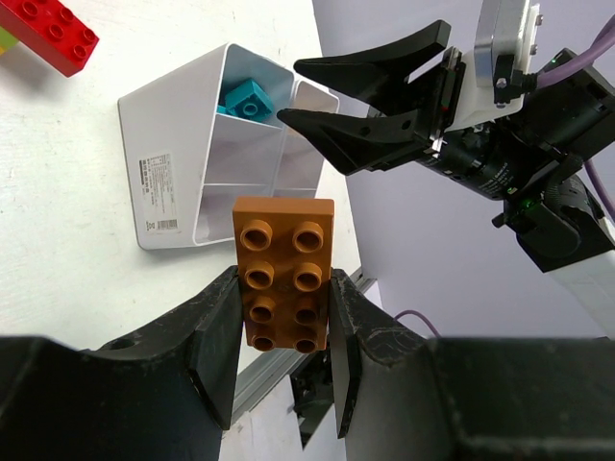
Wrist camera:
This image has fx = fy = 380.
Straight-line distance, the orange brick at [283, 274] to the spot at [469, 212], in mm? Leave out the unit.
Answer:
694
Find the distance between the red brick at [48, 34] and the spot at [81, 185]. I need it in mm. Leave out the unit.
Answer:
112
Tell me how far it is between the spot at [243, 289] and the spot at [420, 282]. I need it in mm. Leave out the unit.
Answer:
741
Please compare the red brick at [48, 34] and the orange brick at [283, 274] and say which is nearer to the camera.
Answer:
orange brick
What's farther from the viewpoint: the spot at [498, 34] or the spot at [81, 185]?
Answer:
spot at [81, 185]
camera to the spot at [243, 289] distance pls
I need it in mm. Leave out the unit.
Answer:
131
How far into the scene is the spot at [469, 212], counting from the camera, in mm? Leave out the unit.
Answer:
732
